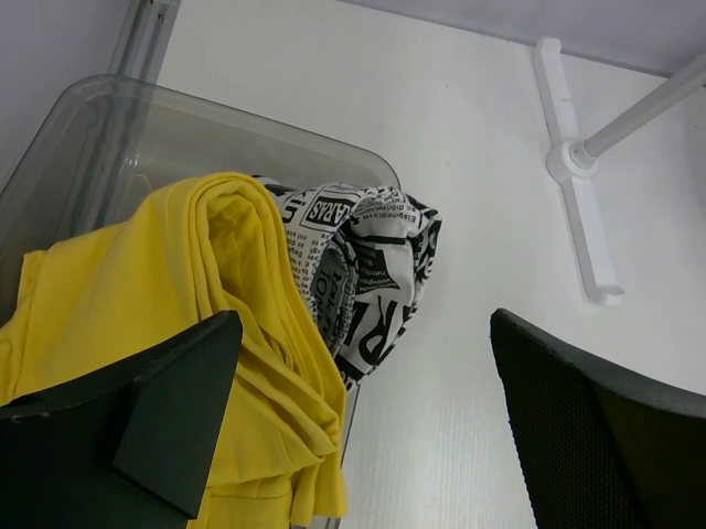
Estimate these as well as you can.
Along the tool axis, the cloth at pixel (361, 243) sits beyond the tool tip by 13 cm.
